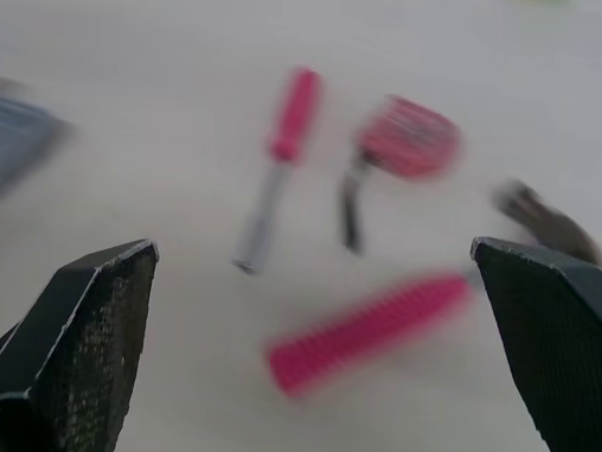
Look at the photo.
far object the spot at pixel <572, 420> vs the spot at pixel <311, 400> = the spot at pixel <311, 400>
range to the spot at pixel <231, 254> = 24.2 centimetres
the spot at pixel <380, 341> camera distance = 20.5 centimetres
